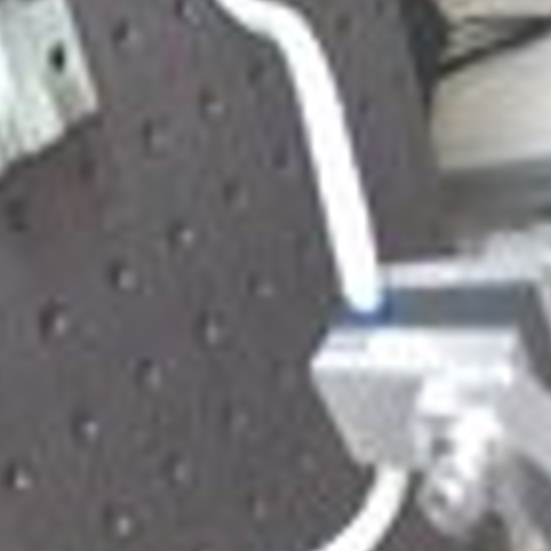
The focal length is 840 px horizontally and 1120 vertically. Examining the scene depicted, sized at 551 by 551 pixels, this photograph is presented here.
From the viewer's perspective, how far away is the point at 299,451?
0.979 ft

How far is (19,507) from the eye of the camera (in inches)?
8.76

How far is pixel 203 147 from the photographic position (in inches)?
10.67

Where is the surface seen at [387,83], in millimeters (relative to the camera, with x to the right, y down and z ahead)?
(46, -58, 335)

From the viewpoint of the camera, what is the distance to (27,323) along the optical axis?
0.227 meters

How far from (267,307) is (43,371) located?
86 millimetres

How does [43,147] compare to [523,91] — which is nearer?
[43,147]

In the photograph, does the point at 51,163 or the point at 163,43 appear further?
the point at 163,43

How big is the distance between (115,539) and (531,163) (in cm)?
91.2

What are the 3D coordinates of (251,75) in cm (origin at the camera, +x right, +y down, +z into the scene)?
(-0.8, -5.2, 29.1)

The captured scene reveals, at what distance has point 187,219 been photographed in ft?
0.871

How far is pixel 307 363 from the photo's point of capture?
29.9 centimetres

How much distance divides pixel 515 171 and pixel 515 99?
0.270 ft

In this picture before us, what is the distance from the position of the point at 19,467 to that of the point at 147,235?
66 millimetres

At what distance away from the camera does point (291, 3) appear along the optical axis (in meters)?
0.301

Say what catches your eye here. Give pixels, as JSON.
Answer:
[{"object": "long thin white cable", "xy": [315, 131]}]

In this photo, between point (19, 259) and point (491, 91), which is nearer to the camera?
point (19, 259)

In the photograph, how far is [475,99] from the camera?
1.147m
